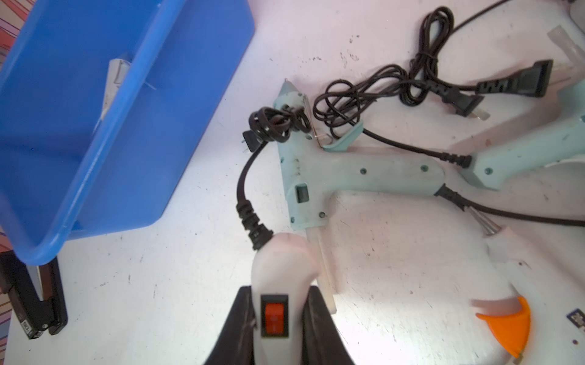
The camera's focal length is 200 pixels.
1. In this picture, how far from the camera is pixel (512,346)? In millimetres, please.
154 millimetres.
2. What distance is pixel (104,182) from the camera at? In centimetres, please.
20.8 centimetres.
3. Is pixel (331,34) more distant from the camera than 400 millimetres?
No.
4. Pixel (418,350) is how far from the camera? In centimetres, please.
18.1 centimetres.
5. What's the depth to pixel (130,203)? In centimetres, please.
24.7 centimetres.
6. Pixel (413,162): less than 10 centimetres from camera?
No.
